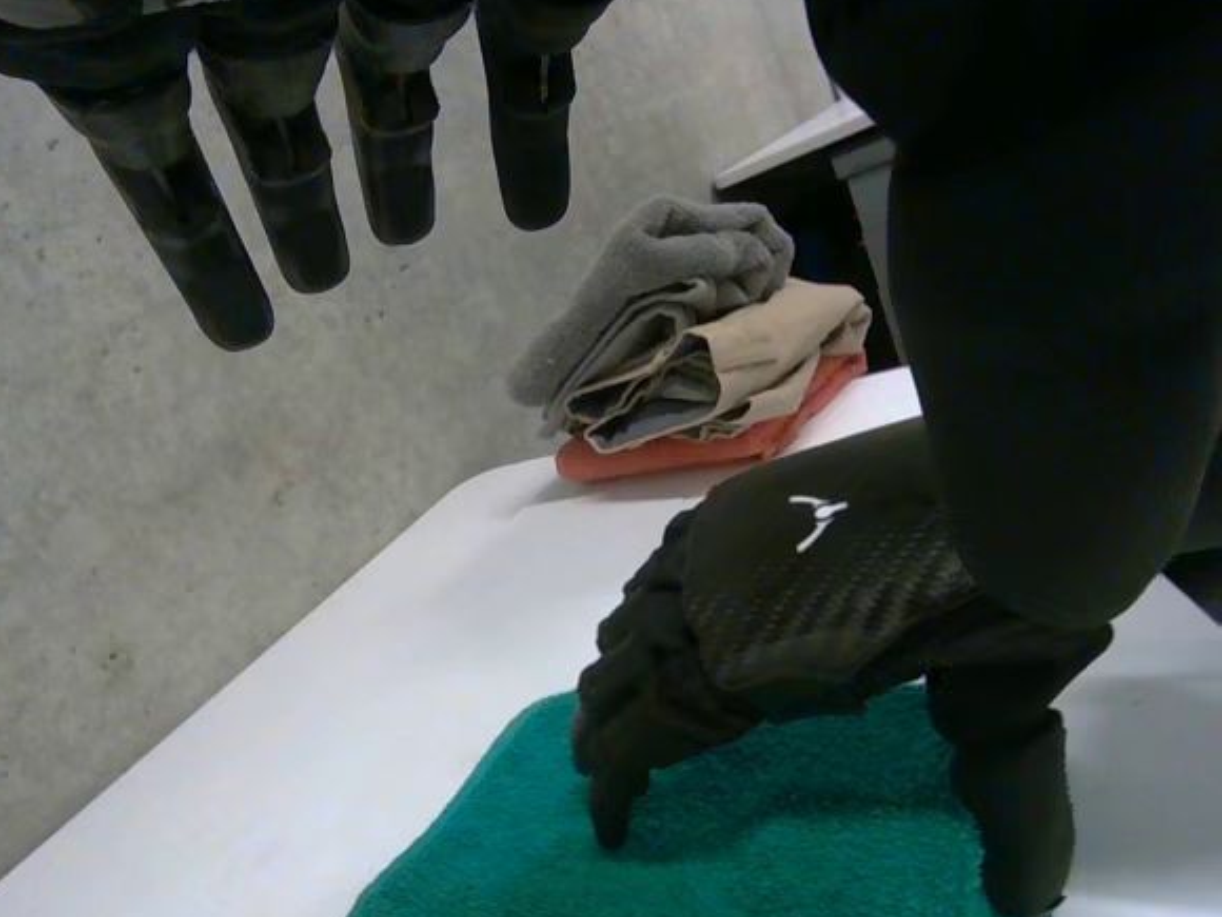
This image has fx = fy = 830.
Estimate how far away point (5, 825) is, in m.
0.57
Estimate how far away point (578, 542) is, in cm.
63.0
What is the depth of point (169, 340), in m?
0.71
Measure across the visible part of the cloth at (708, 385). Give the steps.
Actual size ≈ 24.5 cm
Edge pixels: (590, 443), (869, 308)
Size in the image = √((869 - 590)² + (443 - 308)²) = 310 px
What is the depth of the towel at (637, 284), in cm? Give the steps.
Actual size ≈ 19.1 cm
Edge pixels: (540, 336), (770, 216)
Size in the image = √((770 - 540)² + (336 - 216)²) = 259 px
Depth = focal length · actual size / size in the image = 830 · 19.1 / 259 = 61.2 cm
